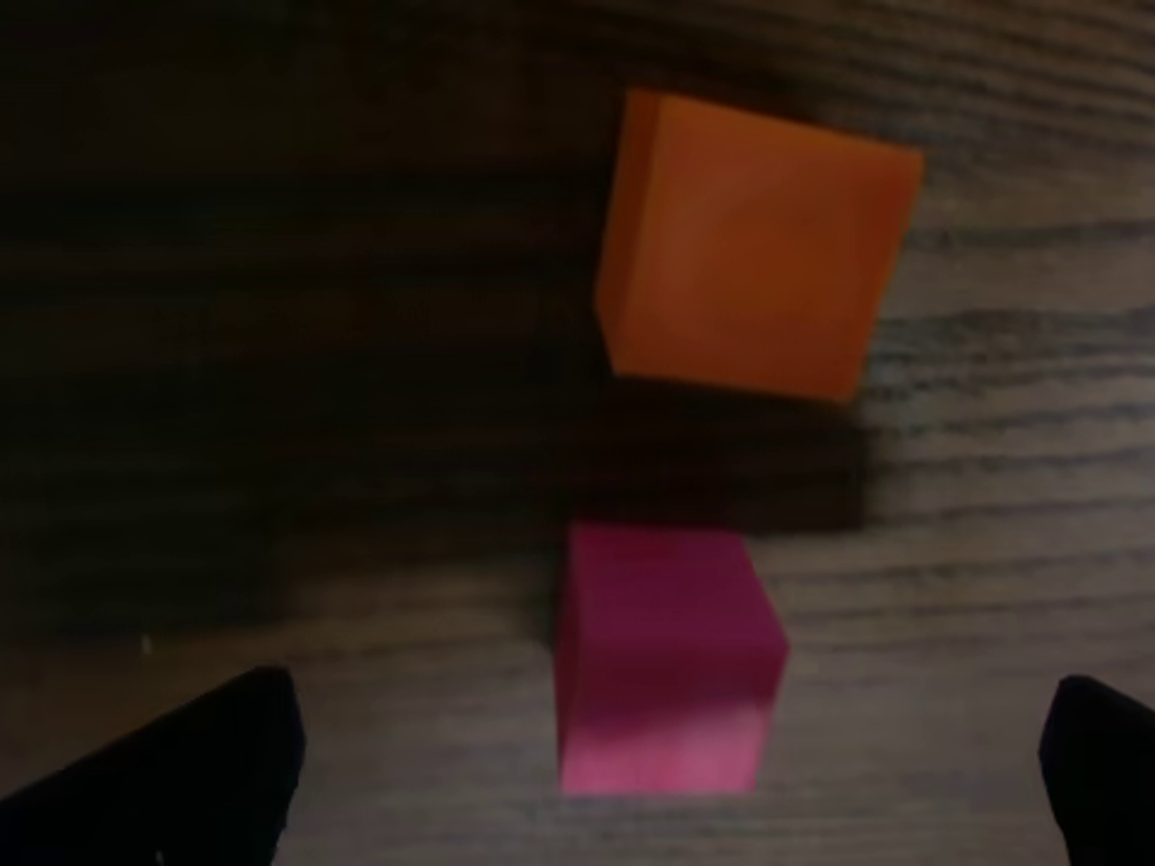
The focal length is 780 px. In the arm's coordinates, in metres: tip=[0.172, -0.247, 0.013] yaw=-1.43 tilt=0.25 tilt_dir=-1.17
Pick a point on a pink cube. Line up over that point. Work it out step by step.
Pink cube: pixel (670, 641)
Going straight down, the gripper lands at: (663, 723)
Gap right in the picture ≈ 0.001 m
Gap up in the picture ≈ 0.013 m
Picture right, in the arm's axes = (cos(yaw), sin(yaw)) = (cos(-1.43), sin(-1.43)) = (0.140, -0.990)
Picture up, in the arm's axes = (-sin(yaw), cos(yaw)) = (0.990, 0.140)
Move = gap right × picture right + gap up × picture up = 0.001 × (0.140, -0.990) + 0.013 × (0.990, 0.140) = (0.013, 0.001) m
Target = tip + move = (0.172, -0.247) + (0.013, 0.001) = (0.185, -0.246) m
Distance to move = √(0.013² + 0.001²) = 0.013 m
Already lined up (within 0.02 m)? 0.013 < 0.02, so yes
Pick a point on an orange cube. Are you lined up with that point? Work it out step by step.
Orange cube: pixel (761, 205)
Going straight down, the gripper lands at: (663, 723)
Gap right in the picture ≈ 0.010 m
Gap up in the picture ≈ 0.062 m
Picture right, in the arm's axes = (cos(yaw), sin(yaw)) = (cos(-1.43), sin(-1.43)) = (0.140, -0.990)
Picture up, in the arm's axes = (-sin(yaw), cos(yaw)) = (0.990, 0.140)
Move = gap right × picture right + gap up × picture up = 0.010 × (0.140, -0.990) + 0.062 × (0.990, 0.140) = (0.063, -0.001) m
Target = tip + move = (0.172, -0.247) + (0.063, -0.001) = (0.235, -0.248) m
Distance to move = √(0.063² + (-0.001)²) = 0.063 m
Lined up (within 0.02 m)? 0.063 ≥ 0.02, so no
